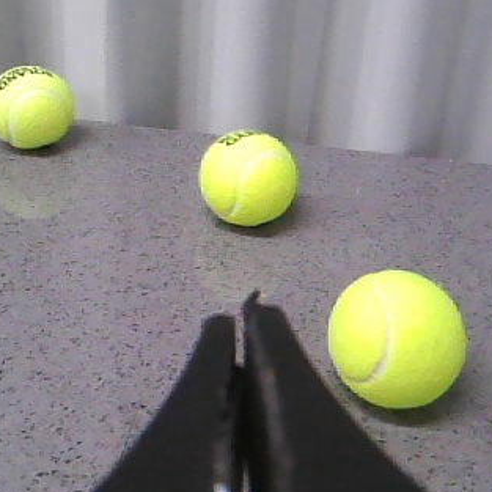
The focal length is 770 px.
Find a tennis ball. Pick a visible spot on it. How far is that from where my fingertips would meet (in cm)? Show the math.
Where the fingertips would meet: at (250, 368), depth ≈ 11.7 cm
Tennis ball: at (395, 332), depth ≈ 35.6 cm
Forward = object depth - fingertip depth = 35.6 - 11.7 = 23.9 cm
Right of the fingertips ≈ 7.2 cm
Down from the fingertips ≈ 4.9 cm
Straight-line distance = sqrt(forward^2 + right^2 + down^2) = sqrt(23.9^2 + 7.2^2 + 4.9^2) = 25.4 cm
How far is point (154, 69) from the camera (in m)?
0.687
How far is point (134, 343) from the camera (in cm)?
41.4
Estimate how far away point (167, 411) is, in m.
0.085
